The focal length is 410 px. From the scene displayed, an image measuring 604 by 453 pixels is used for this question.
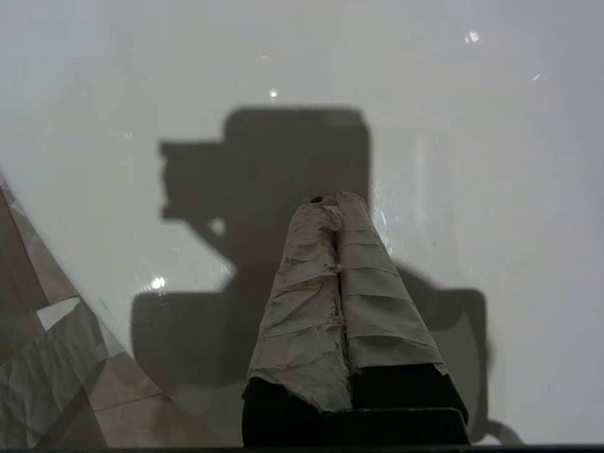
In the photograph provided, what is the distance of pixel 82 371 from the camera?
0.567m

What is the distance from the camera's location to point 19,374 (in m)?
0.433

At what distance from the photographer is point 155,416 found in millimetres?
698

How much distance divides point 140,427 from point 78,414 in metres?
0.105

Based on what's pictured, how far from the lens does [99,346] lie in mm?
651

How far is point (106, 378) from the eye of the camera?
2.240 ft

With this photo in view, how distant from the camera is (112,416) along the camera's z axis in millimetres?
691

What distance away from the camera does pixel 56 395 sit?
488mm

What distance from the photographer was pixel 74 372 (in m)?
0.545

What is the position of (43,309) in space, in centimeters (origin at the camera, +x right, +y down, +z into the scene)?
(-41.1, 13.2, 63.2)

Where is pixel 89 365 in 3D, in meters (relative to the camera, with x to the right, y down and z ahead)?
(-0.316, 0.206, 0.595)

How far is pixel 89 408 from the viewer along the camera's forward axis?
2.228 ft

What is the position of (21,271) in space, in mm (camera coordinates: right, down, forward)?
(-439, 70, 622)
